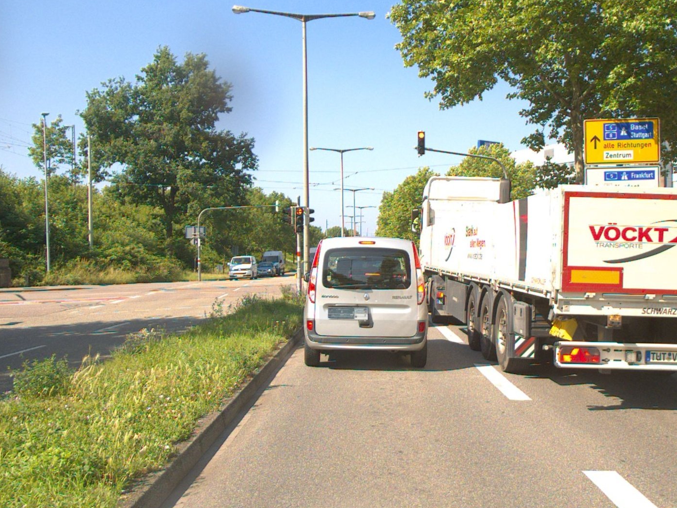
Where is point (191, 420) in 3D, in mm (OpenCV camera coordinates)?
(-1188, 1280, 6372)

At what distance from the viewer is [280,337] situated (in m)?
12.2

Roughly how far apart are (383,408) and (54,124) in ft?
193

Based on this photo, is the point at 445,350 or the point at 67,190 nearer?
the point at 445,350

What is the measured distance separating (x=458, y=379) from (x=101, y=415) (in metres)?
5.03

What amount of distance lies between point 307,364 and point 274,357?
2.04 ft

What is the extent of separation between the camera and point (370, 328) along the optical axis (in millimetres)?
10675

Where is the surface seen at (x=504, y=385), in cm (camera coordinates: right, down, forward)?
(203, 153, 949)

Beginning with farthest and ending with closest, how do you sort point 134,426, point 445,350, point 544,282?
point 445,350
point 544,282
point 134,426

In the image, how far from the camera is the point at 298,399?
858 centimetres

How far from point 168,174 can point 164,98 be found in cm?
713

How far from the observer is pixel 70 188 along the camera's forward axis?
236 ft

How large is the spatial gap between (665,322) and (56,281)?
45.0 m

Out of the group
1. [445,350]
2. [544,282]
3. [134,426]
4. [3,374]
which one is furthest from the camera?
[445,350]

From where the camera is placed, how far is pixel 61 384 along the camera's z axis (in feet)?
24.1

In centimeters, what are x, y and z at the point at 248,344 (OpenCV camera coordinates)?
(-124, 119, 1086)

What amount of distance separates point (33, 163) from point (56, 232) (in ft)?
37.0

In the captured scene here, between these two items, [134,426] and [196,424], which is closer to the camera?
[134,426]

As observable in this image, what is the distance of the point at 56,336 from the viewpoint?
17350mm

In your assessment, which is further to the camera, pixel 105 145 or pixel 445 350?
pixel 105 145

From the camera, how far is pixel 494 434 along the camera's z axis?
273 inches

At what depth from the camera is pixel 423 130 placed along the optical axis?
2912cm

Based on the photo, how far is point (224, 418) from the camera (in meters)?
6.87
